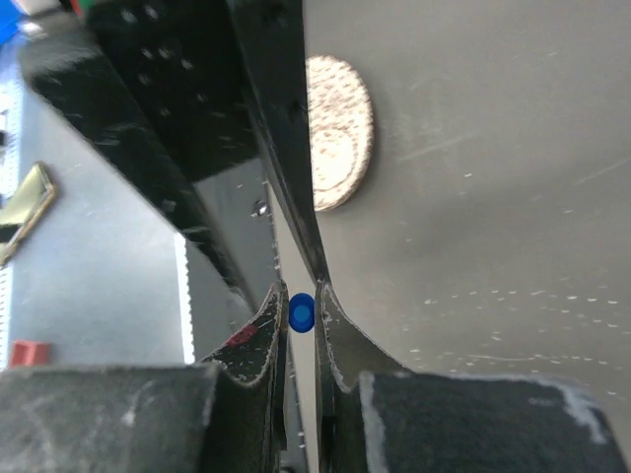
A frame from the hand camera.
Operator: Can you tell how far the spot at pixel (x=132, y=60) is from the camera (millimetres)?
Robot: 116 millimetres.
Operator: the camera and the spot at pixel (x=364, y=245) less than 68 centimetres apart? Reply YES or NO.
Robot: YES.
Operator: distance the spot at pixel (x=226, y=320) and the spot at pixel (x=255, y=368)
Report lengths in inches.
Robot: 13.4 inches.
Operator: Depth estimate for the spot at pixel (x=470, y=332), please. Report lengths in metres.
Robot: 0.301 metres.
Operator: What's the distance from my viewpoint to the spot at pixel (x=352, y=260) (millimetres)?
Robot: 356 millimetres.
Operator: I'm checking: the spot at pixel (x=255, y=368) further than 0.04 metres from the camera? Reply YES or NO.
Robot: YES.
